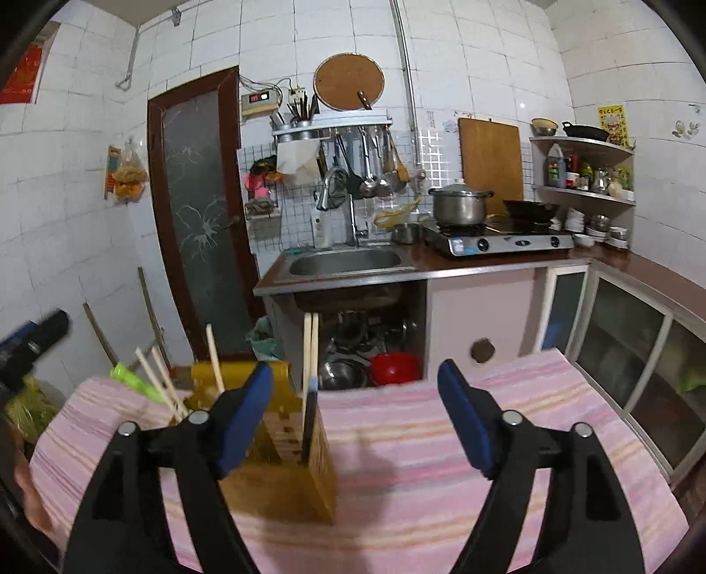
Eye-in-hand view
The range from the camera to pixel (x=167, y=125) is 112 centimetres.
The range from the camera to pixel (x=445, y=413) is 33 centimetres.
The depth of pixel (x=175, y=254) is 141 centimetres.
